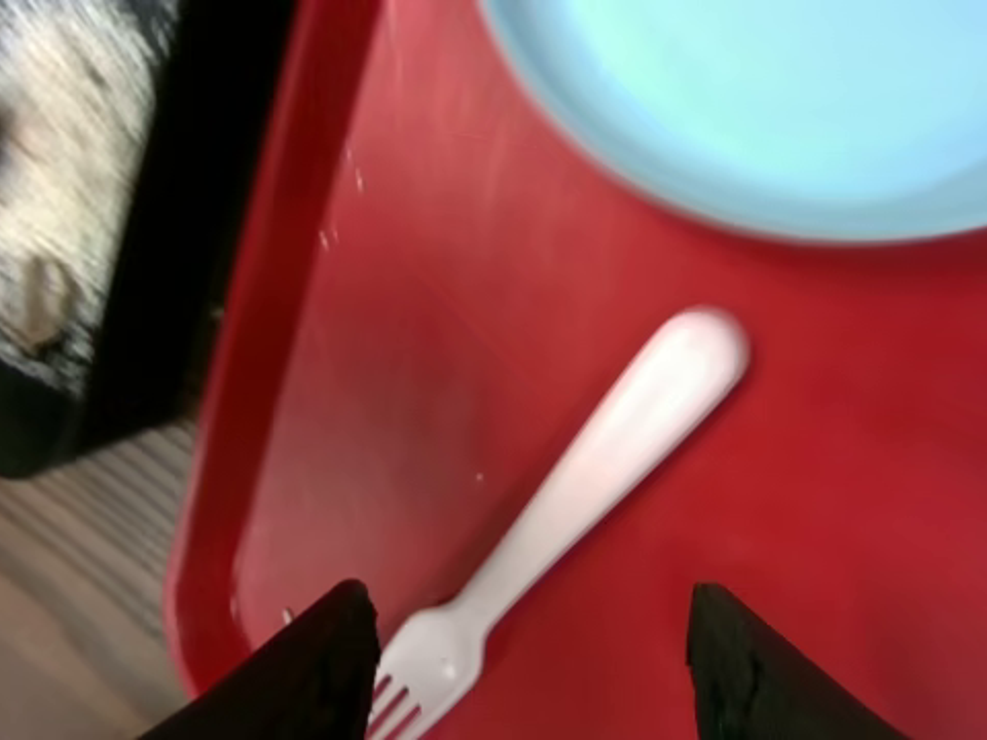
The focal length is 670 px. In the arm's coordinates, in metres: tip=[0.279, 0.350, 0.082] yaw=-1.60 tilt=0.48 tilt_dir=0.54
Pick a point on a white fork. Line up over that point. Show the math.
White fork: pixel (578, 484)
Where the gripper would land: (613, 495)
Offset right in the picture ≈ -0.009 m
Offset up in the picture ≈ 0.003 m
Picture right, in the arm's axes = (cos(yaw), sin(yaw)) = (cos(-1.60), sin(-1.60)) = (-0.029, -1.000)
Picture up, in the arm's axes = (-sin(yaw), cos(yaw)) = (1.000, -0.029)
Move = offset right * picture right + offset up * picture up = -0.009 * (-0.029, -1.000) + 0.003 * (1.000, -0.029) = (0.003, 0.009) m
Target = tip + move = (0.279, 0.350) + (0.003, 0.009) = (0.282, 0.359) m
Length of the move = sqrt(0.003^2 + 0.009^2) = 0.009 m
Lined up before moving (within 0.02 m)? 0.009 < 0.02, so yes
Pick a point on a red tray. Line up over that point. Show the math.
Red tray: pixel (866, 453)
Where the gripper would land: (613, 495)
Offset right in the picture ≈ 0.060 m
Offset up in the picture ≈ 0.013 m
Picture right, in the arm's axes = (cos(yaw), sin(yaw)) = (cos(-1.60), sin(-1.60)) = (-0.029, -1.000)
Picture up, in the arm's axes = (-sin(yaw), cos(yaw)) = (1.000, -0.029)
Move = offset right * picture right + offset up * picture up = 0.060 * (-0.029, -1.000) + 0.013 * (1.000, -0.029) = (0.011, -0.060) m
Target = tip + move = (0.279, 0.350) + (0.011, -0.060) = (0.290, 0.290) m
Length of the move = sqrt(0.011^2 + (-0.060)^2) = 0.061 m
Lined up before moving (within 0.02 m)? 0.061 >= 0.02, so no
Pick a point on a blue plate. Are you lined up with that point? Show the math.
Blue plate: pixel (846, 103)
Where the gripper would land: (613, 495)
Offset right in the picture ≈ 0.053 m
Offset up in the picture ≈ 0.097 m
Picture right, in the arm's axes = (cos(yaw), sin(yaw)) = (cos(-1.60), sin(-1.60)) = (-0.029, -1.000)
Picture up, in the arm's axes = (-sin(yaw), cos(yaw)) = (1.000, -0.029)
Move = offset right * picture right + offset up * picture up = 0.053 * (-0.029, -1.000) + 0.097 * (1.000, -0.029) = (0.095, -0.056) m
Target = tip + move = (0.279, 0.350) + (0.095, -0.056) = (0.374, 0.294) m
Length of the move = sqrt(0.095^2 + (-0.056)^2) = 0.110 m
Lined up (within 0.02 m)? 0.110 >= 0.02, so no
